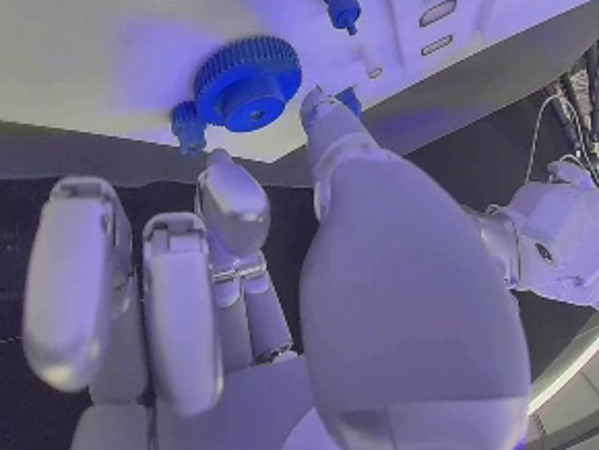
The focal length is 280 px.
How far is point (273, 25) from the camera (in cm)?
12.5
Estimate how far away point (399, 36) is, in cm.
15.2
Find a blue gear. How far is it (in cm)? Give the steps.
Pixel: (246, 83)
Opposite edges: (247, 40), (247, 131)
Apparent span = 131 - 40 = 91 px
Actual span: about 4.5 cm
Depth = focal length * actual span / apparent span = 280 * 4.5 / 91 = 13.8 cm
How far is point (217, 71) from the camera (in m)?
0.12
